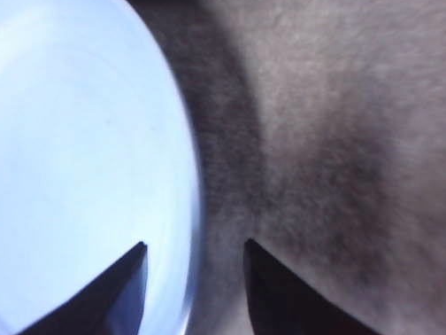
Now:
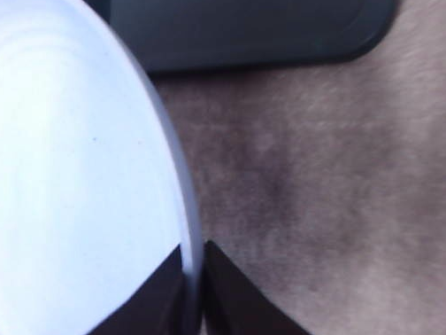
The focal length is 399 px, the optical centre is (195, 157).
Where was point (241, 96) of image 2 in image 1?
[192, 20]
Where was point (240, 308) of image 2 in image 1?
on the gripper
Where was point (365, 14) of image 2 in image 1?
out of view
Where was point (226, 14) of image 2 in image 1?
out of view
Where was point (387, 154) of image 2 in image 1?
[408, 114]
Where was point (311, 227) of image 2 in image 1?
[290, 216]
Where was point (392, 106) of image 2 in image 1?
[421, 37]
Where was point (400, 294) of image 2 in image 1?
[413, 320]
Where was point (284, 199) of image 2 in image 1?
[252, 175]
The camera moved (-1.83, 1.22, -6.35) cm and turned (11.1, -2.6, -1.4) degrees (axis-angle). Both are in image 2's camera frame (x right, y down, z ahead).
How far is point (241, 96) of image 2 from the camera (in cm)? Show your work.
Same point in image 1: (192, 20)
Lens distortion: small
Corrected for the turn = (192, 20) rotated by (-11.1, 2.6, 1.4) degrees = (212, 102)
Parallax in x = 212 - 241 = -29 px
Pixels from centre = 212 - 195 = 17 px
Depth = (focal length * move right - pixels from centre * move ahead) / parallax = (399 * (-1.83) - 17 * (-6.35)) / (-29) = (-730.17 - (-107.95)) / (-29) = -622.22 / (-29) = 21.5 cm
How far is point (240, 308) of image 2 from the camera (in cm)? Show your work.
Same point in image 1: it moves with the camera, so can't triangulate
Depth ≈ 8.2 cm
